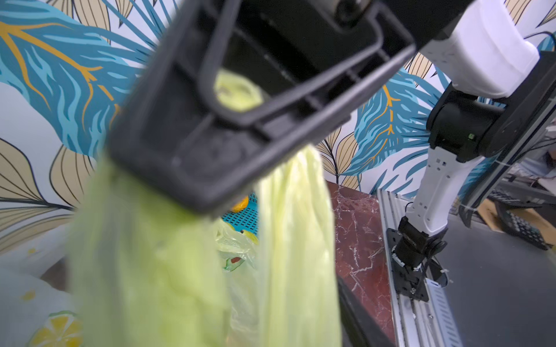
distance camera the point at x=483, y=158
The point at x=483, y=158 sits about 316 mm away.
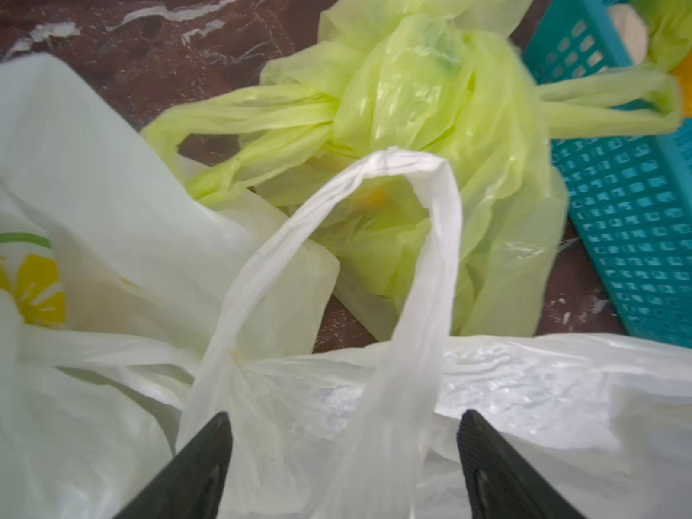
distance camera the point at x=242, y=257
The point at x=242, y=257 sits about 117 mm away.
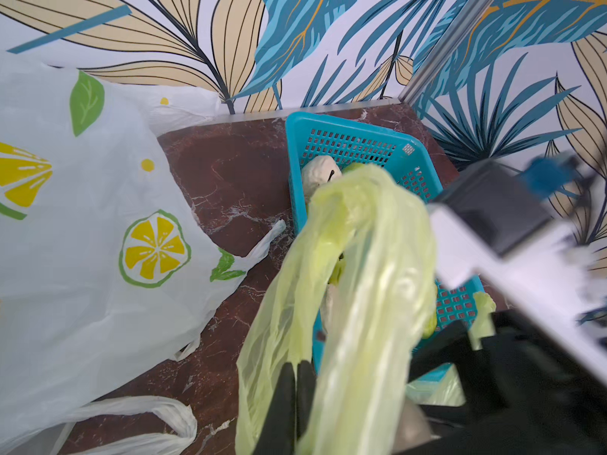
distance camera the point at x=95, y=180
The point at x=95, y=180 sits about 219 mm away.
